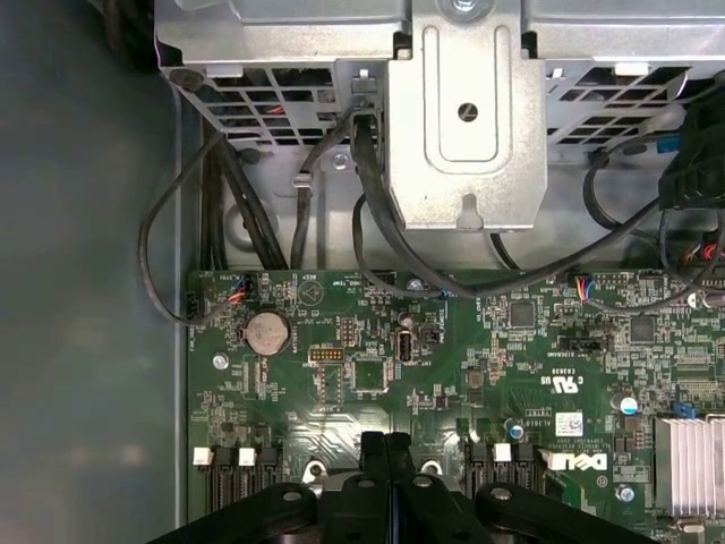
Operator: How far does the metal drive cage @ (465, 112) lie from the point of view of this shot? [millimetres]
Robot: 138 millimetres
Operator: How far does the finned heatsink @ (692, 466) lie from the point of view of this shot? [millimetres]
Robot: 204 millimetres
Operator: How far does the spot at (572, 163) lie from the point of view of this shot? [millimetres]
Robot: 234 millimetres
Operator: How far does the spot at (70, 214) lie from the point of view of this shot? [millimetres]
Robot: 135 millimetres
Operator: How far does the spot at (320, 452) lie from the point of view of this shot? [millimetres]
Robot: 216 millimetres
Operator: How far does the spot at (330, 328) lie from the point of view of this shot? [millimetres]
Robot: 218 millimetres
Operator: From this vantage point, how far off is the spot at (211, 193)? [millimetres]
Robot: 232 millimetres
